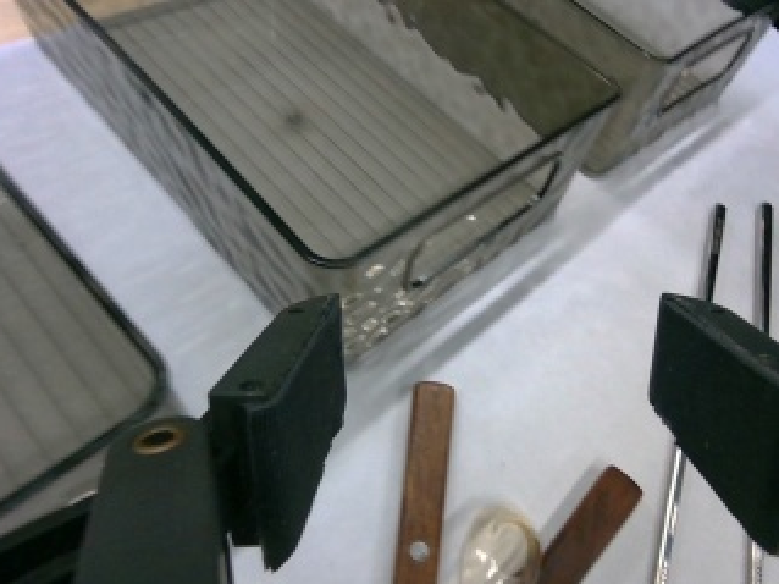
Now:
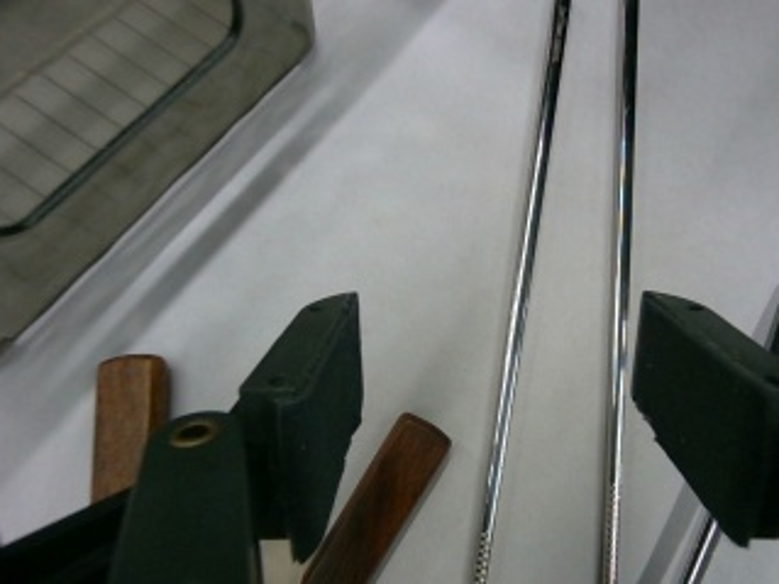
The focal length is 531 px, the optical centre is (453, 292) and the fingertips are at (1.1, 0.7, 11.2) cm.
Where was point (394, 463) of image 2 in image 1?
[604, 497]
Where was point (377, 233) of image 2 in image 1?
[590, 341]
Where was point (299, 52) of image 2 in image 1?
[546, 213]
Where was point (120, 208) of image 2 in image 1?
[427, 290]
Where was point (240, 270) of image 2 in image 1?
[499, 345]
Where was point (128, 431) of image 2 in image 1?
[435, 430]
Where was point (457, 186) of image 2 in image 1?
[645, 322]
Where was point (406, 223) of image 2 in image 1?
[610, 339]
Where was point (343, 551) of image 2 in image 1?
[570, 550]
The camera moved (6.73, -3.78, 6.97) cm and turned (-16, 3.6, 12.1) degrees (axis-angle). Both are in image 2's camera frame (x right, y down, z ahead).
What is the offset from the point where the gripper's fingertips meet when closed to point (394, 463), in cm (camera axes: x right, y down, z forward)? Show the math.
Match in image 1: (604, 497)
Lens distortion: small
With the camera's turn undone = (604, 497) rotated by (16, -3.6, -12.1) degrees = (583, 309)
Disparity in x = 583 − 394 = 189 px
Pixels from centre = 583 − 453 = 130 px
Depth = (focal length × move right − pixels from centre × move ahead) / disparity = (531 × 6.73 − 130 × 6.97) / 189 = (3573.63 − 906.1) / 189 = 2667.53 / 189 = 14.1 cm
Right of the camera = (x − centre x) × depth / focal length = (394 − 453) × 14.1 / 531 = -1.6 cm
Down from the camera = (y − centre y) × depth / focal length = (463 − 292) × 14.1 / 531 = 4.5 cm
Offset = (right, down, depth) − fingertips = (-1.6, 4.5, 14.1) − (1.1, 0.7, 11.2) = (-2.7, 3.8, 2.9) cm
Between the fingers? no
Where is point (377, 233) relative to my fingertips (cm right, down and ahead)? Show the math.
Match in image 1: (590, 341)
Lens distortion: small
With the camera's turn undone = (590, 341) rotated by (16, -3.6, -12.1) degrees = (549, 166)
Disparity in x = 549 − 377 = 172 px
Pixels from centre = 549 − 453 = 96 px
Depth = (focal length × move right − pixels from centre × move ahead) / disparity = (531 × 6.73 − 96 × 6.97) / 172 = (3573.63 − 669.12) / 172 = 2904.51 / 172 = 16.9 cm
Right of the camera = (x − centre x) × depth / focal length = (377 − 453) × 16.9 / 531 = -2.4 cm
Down from the camera = (y − centre y) × depth / focal length = (233 − 292) × 16.9 / 531 = -1.9 cm
Offset = (right, down, depth) − fingertips = (-2.4, -1.9, 16.9) − (1.1, 0.7, 11.2) = (-3.5, -2.6, 5.7) cm
Between the fingers? no
